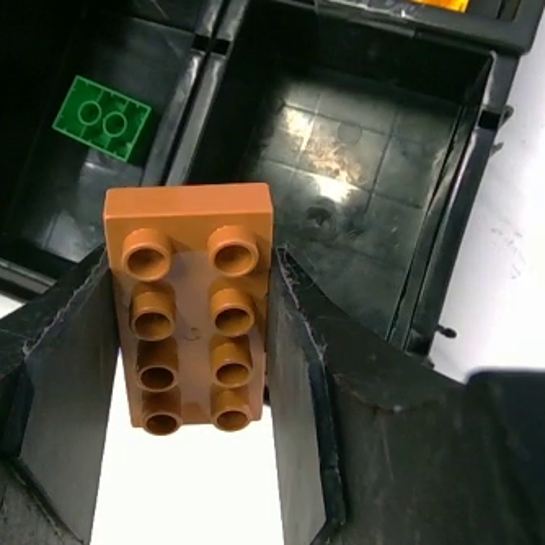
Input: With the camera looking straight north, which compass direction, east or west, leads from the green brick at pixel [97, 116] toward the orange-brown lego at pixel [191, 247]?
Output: east
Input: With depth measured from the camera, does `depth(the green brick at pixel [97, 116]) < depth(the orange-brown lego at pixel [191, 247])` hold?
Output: no
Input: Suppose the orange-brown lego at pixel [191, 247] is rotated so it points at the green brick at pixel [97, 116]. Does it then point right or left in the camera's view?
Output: left
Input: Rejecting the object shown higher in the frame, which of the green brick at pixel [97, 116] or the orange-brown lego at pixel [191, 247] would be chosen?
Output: the orange-brown lego
